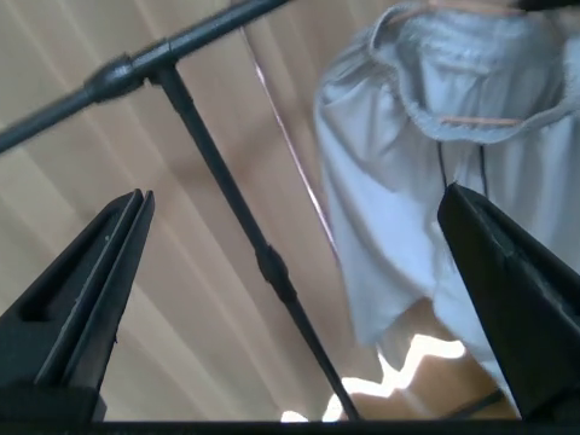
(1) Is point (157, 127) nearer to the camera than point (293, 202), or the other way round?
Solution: point (157, 127)
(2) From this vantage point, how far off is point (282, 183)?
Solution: 729 millimetres
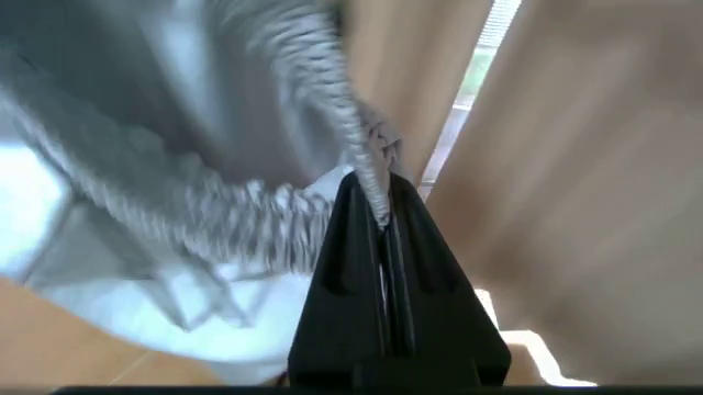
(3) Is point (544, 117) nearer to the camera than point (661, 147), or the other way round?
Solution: point (661, 147)
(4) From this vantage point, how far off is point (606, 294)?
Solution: 727 millimetres
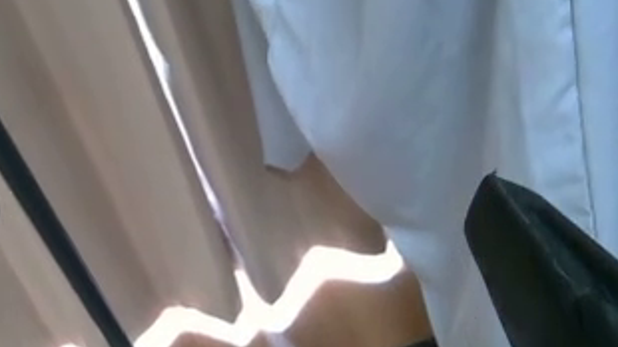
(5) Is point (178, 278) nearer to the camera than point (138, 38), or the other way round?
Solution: point (138, 38)
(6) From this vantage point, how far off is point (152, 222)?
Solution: 862 millimetres
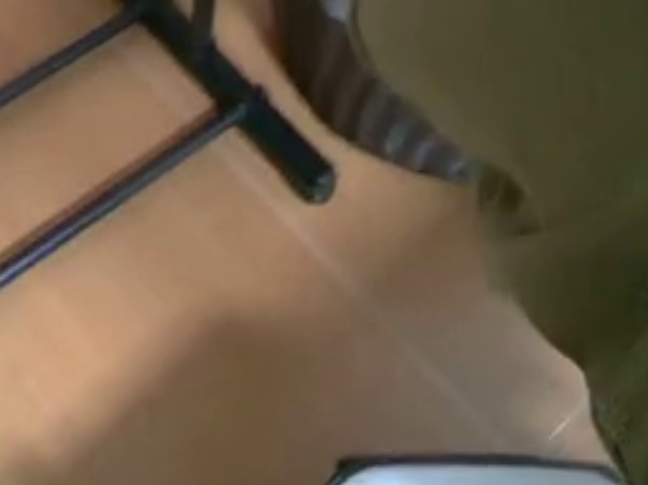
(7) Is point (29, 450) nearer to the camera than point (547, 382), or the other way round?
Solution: point (29, 450)
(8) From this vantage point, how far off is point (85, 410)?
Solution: 748 millimetres
